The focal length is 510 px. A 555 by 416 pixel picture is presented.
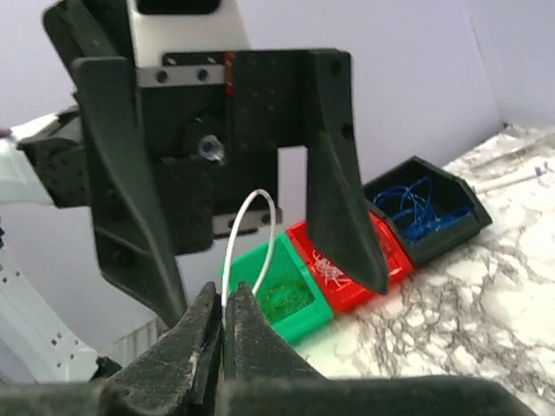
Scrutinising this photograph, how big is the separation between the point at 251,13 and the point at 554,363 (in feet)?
2.077

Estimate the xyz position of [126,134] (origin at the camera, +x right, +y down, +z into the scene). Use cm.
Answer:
(-6.3, -3.1, 21.0)

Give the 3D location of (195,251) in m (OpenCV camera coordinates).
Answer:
(-0.043, 0.023, 0.262)

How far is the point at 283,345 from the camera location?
0.094 meters

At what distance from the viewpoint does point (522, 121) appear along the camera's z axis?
36.08 inches

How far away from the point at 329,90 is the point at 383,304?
0.483 meters

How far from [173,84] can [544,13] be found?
67.7cm

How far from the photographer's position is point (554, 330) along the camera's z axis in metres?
0.526

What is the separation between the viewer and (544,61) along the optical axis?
2.566 ft

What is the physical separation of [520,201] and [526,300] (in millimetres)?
200

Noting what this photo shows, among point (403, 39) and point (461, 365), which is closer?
point (461, 365)

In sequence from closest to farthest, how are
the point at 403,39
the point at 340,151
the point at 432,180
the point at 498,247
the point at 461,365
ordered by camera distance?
the point at 340,151, the point at 461,365, the point at 498,247, the point at 432,180, the point at 403,39

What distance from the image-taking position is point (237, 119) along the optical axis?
9.94 inches

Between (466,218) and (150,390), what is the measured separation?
0.660 metres

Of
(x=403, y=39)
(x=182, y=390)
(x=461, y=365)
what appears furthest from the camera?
(x=403, y=39)

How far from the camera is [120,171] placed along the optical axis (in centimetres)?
20.3

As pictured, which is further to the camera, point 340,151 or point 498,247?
point 498,247

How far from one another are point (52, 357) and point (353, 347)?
0.364 metres

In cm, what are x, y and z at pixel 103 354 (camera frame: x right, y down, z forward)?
(-32.3, 27.3, 91.2)

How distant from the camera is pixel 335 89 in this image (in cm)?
25.3

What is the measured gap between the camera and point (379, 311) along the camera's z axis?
0.671 meters

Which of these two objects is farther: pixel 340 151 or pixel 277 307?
pixel 277 307

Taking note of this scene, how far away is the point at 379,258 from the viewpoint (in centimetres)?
21.9
